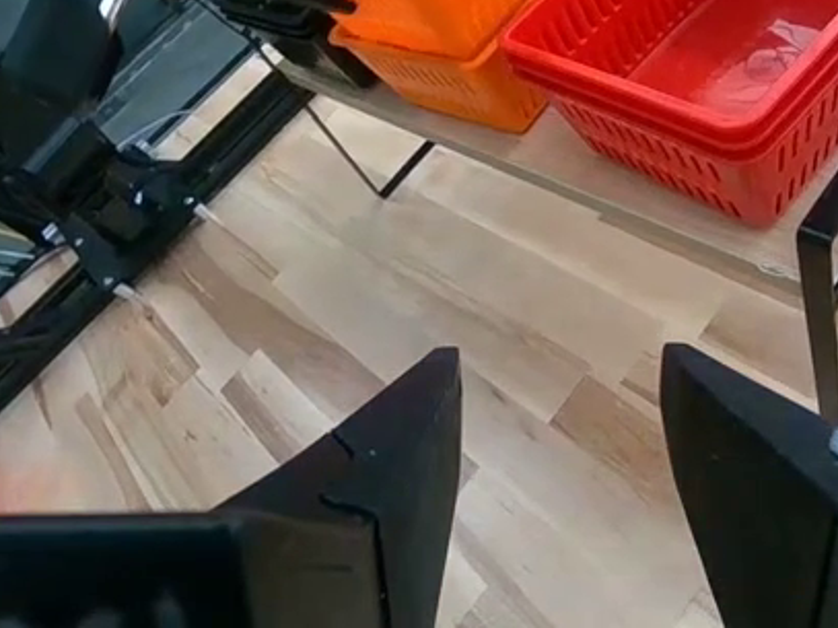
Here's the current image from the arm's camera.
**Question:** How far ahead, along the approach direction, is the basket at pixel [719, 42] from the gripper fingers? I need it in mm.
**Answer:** 208 millimeters.

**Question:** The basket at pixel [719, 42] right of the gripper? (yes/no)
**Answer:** Yes.

